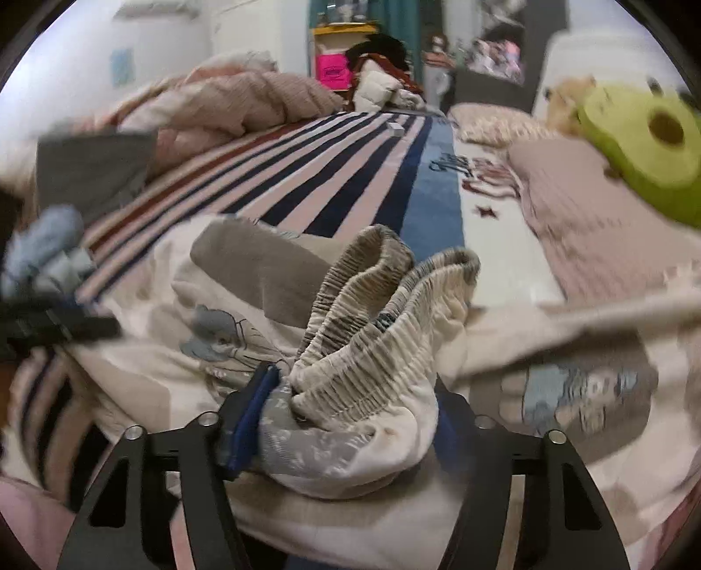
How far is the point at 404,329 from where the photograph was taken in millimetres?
97

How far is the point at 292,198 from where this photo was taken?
0.332m

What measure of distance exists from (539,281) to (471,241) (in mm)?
82

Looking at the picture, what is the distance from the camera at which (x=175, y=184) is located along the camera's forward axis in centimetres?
43.3

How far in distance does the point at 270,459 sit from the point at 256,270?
10.1 centimetres

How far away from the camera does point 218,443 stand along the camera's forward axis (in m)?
0.063

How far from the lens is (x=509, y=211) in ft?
0.969

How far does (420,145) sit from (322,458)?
2.139 ft

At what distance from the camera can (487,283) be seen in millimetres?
206

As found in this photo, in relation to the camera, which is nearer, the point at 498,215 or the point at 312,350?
the point at 312,350

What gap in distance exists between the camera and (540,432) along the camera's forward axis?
0.101 m

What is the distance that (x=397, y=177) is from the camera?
0.381m

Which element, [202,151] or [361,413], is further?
[202,151]

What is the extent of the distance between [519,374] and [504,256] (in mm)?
149

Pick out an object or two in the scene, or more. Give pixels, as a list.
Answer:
- gathered elastic waistband (386, 307)

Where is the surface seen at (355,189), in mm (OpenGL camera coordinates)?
(15, 149, -348)

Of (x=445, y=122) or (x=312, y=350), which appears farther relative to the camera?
(x=445, y=122)

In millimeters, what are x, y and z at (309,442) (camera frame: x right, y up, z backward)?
(-12, -47, -78)
